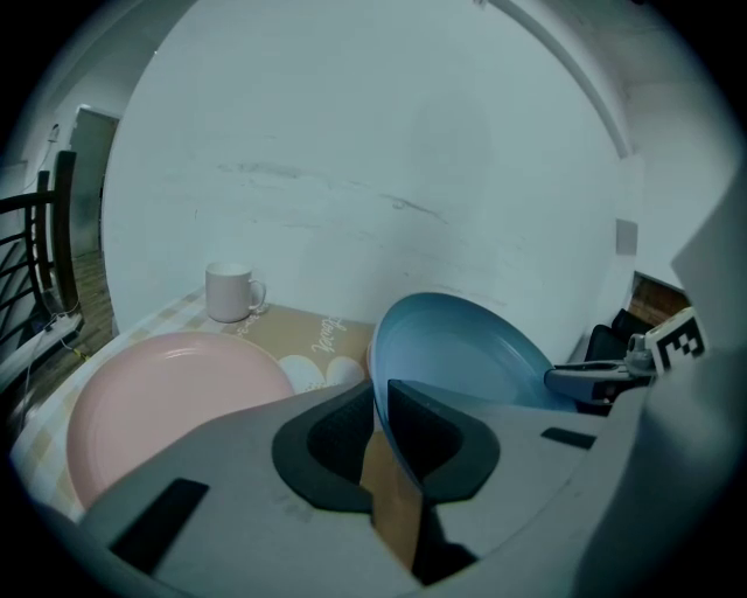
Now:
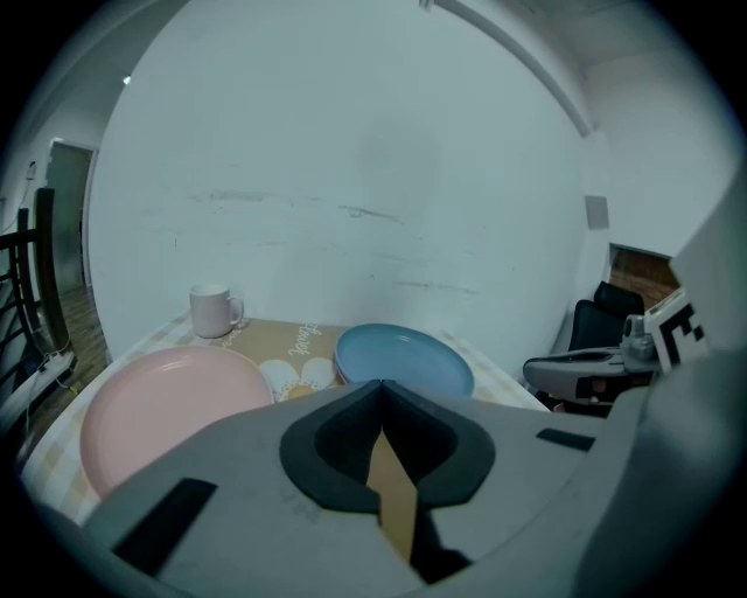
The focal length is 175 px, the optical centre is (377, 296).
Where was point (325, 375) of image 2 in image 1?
[350, 377]
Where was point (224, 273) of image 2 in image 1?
[246, 253]
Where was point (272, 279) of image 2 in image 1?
[298, 265]
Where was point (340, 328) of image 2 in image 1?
[368, 325]
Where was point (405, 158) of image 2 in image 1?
[455, 152]
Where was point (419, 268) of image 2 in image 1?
[455, 271]
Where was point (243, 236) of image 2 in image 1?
[271, 214]
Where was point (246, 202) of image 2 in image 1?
[279, 178]
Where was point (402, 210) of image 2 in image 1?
[445, 208]
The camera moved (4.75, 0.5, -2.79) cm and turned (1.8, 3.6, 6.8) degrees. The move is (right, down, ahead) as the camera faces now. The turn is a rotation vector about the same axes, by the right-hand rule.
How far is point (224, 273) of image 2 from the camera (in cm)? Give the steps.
Match in image 1: (246, 253)
Lens distortion: too large to triangulate
Depth by eye ≈ 33.7 cm
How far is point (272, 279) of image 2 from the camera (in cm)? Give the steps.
Match in image 1: (298, 265)
Lens distortion: too large to triangulate
Depth by eye ≈ 37.2 cm
